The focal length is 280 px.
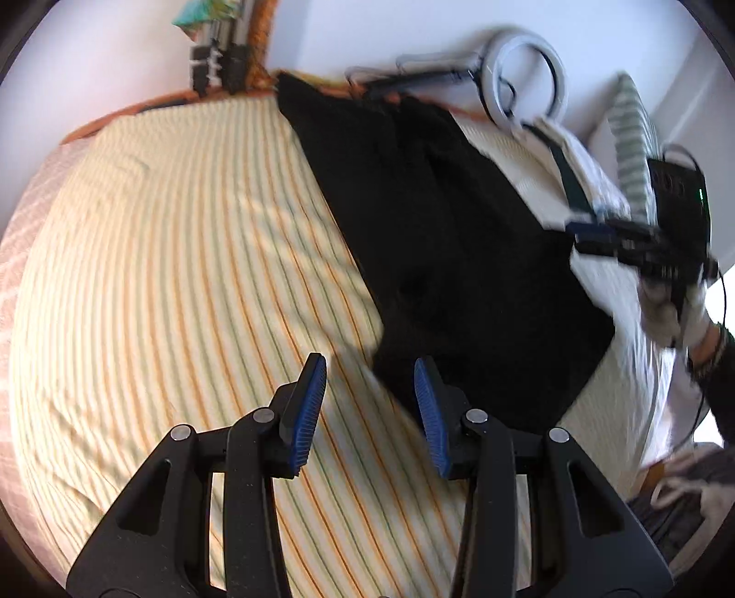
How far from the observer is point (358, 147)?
21.3 cm

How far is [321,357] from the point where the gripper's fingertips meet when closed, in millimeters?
28

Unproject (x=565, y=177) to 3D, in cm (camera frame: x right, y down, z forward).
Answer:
(31.5, -18.9, 34.7)

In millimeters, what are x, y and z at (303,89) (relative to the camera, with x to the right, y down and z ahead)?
(-73, -229, 250)

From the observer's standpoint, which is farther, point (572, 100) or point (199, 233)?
point (572, 100)

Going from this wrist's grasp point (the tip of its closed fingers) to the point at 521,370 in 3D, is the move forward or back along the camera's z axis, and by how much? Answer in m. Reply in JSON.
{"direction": "forward", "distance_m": 0.031}

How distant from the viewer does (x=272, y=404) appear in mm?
84

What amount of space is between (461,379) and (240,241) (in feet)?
0.509

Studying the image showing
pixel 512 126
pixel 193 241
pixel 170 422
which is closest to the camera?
pixel 170 422

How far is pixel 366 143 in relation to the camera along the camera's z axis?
0.726 ft

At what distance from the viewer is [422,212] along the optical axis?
0.202 m

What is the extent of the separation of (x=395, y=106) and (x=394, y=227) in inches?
8.77

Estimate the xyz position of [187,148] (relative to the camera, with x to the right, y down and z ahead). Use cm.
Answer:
(-16.0, -13.0, 18.9)

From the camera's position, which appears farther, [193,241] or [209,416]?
[193,241]

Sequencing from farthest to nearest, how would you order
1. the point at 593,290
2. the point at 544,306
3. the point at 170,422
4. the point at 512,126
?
the point at 512,126 > the point at 593,290 > the point at 544,306 > the point at 170,422

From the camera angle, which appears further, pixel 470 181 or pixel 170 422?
pixel 470 181

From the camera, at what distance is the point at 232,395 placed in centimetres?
11.8

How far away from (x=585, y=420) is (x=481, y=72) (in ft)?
1.739

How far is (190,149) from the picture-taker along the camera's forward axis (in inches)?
7.45

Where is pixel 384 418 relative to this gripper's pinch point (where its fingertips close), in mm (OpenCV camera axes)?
(8, 27, 2)

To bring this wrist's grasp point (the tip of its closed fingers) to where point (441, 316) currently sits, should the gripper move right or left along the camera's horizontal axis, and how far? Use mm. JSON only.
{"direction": "right", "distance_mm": 43}

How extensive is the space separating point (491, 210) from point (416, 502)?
0.227 meters

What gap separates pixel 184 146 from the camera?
0.623 feet

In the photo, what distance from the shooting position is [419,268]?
0.176 meters

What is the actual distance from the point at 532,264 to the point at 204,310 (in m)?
0.239

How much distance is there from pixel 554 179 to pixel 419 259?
1.257 ft

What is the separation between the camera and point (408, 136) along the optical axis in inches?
9.91
